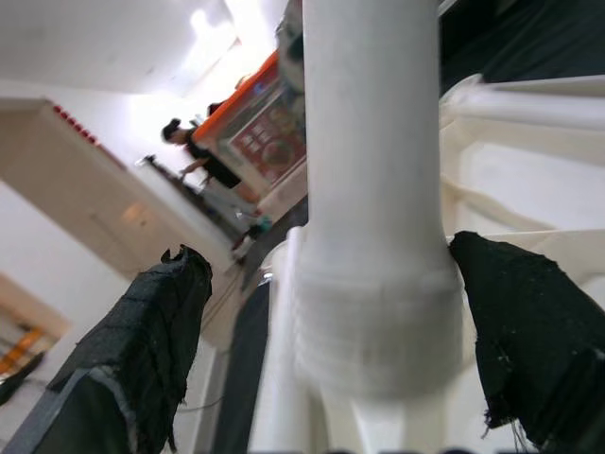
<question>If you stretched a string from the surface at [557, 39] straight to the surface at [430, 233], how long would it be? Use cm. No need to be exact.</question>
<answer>about 50 centimeters</answer>
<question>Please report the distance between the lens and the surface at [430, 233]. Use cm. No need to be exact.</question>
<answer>about 10 centimeters</answer>
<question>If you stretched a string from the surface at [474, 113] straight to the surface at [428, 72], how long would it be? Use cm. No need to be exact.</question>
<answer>about 35 centimeters</answer>
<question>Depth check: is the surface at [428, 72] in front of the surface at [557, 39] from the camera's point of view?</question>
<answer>yes</answer>
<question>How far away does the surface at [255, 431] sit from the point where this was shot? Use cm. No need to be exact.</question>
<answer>about 21 centimeters</answer>
